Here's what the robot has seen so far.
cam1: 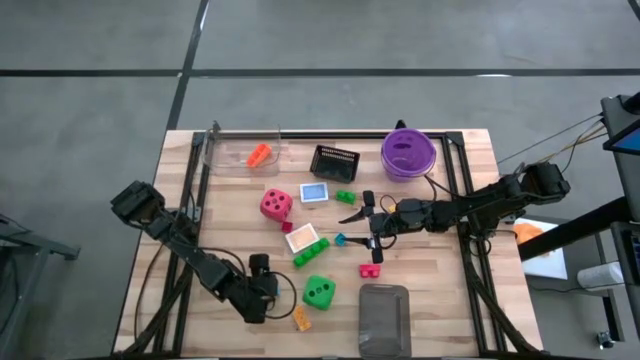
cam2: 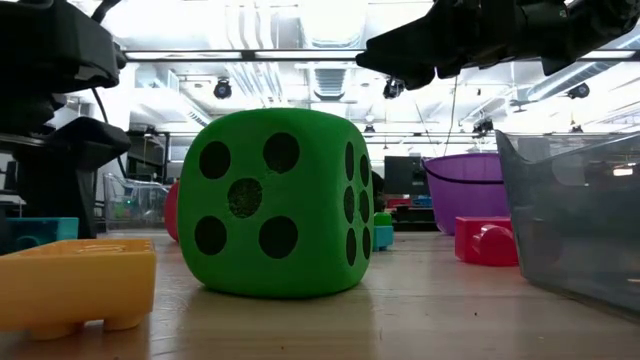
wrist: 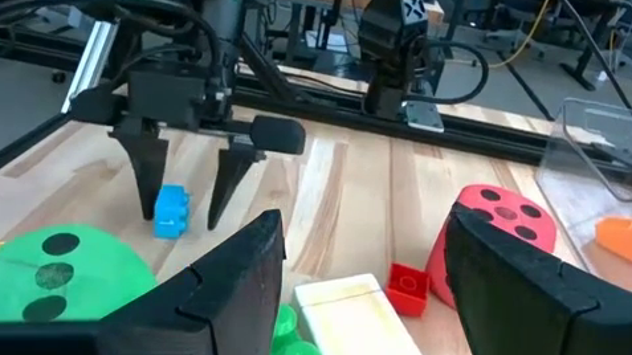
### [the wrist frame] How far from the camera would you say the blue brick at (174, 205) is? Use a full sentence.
Judging by eye, the blue brick at (174, 205) is 0.351 m from the camera.

